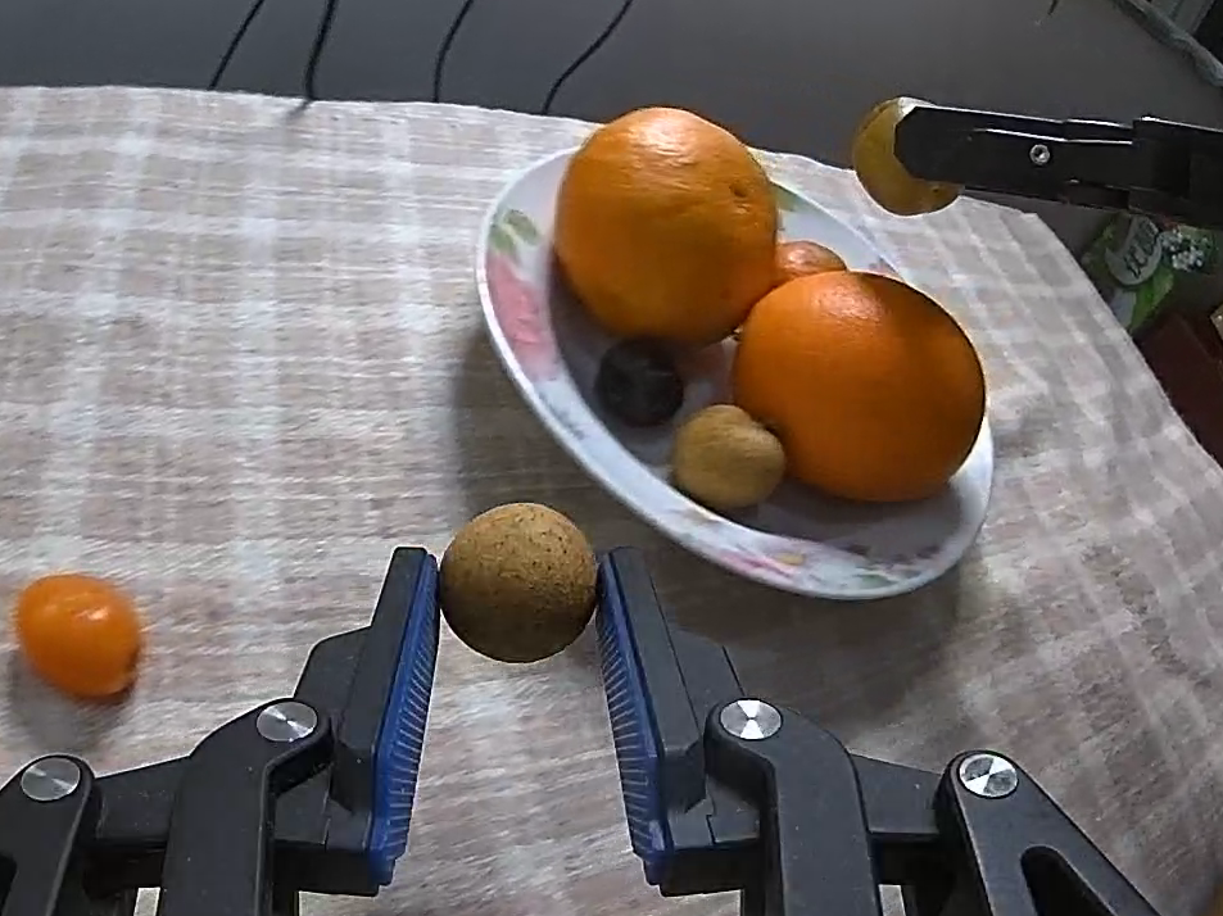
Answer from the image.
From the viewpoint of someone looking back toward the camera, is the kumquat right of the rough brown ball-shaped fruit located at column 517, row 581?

yes

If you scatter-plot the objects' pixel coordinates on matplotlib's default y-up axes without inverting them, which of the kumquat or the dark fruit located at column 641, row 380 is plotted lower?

the dark fruit

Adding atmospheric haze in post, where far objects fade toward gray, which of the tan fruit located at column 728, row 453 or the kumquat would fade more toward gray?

the tan fruit

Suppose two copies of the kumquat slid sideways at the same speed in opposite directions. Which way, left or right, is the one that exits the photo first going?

left

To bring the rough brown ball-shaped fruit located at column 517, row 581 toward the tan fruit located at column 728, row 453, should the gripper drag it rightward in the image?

yes

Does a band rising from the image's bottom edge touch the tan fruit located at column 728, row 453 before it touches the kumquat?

no

